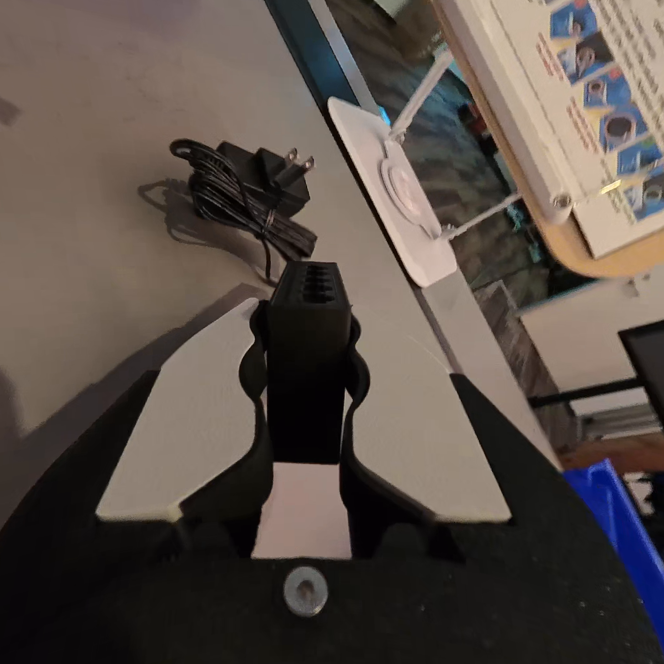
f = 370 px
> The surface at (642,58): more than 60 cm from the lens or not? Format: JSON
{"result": false}
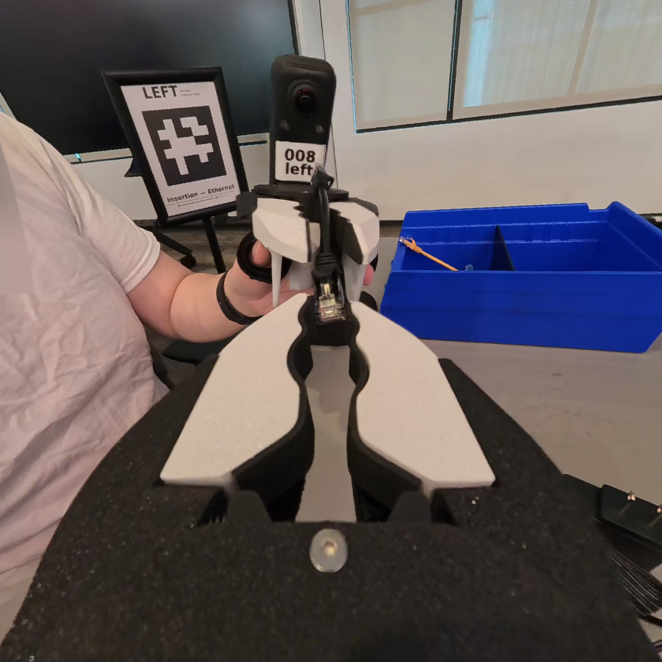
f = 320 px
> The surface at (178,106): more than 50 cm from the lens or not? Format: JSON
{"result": true}
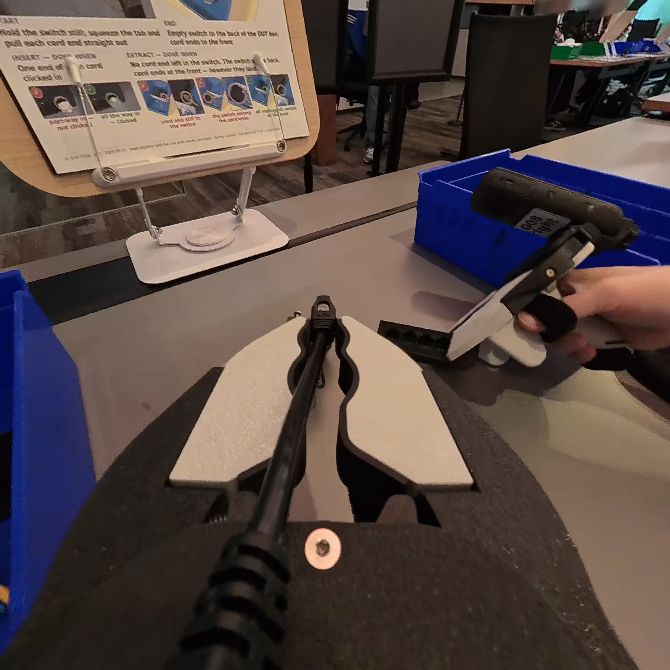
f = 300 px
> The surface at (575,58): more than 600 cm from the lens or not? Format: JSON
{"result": false}
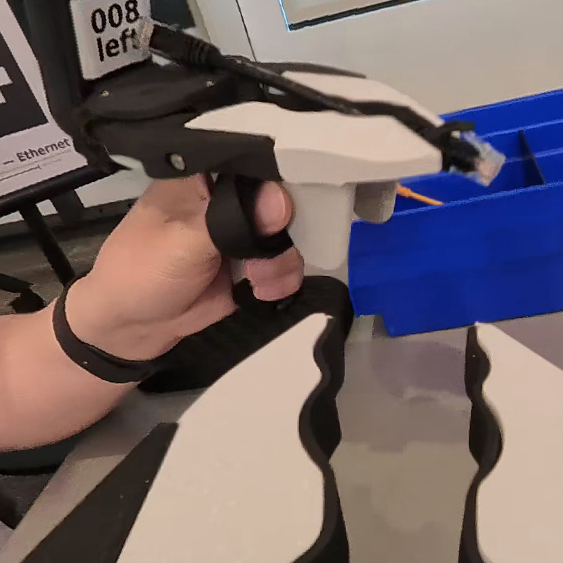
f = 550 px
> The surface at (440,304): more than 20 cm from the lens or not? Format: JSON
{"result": true}
